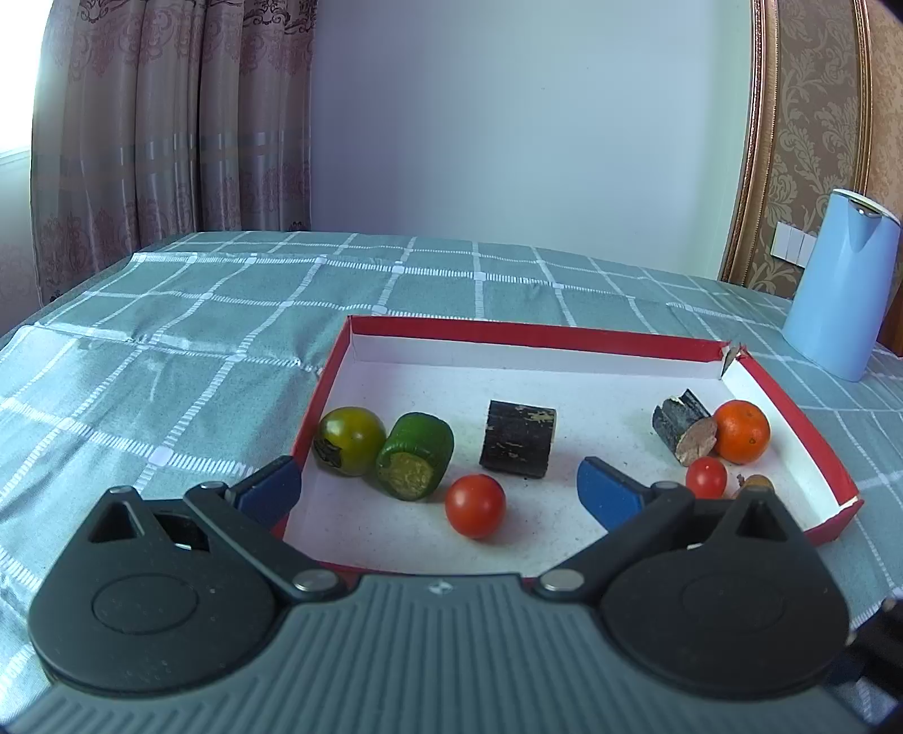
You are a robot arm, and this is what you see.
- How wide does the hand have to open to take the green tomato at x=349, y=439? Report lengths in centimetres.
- approximately 3.1 cm
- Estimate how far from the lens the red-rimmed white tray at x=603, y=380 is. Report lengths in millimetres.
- approximately 294 mm
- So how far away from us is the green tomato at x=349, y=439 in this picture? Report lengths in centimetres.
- approximately 18.6 cm
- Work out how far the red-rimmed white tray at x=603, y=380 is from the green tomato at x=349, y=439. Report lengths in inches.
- approximately 7.7 in
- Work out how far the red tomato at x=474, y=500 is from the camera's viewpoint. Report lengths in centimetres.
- approximately 16.8 cm
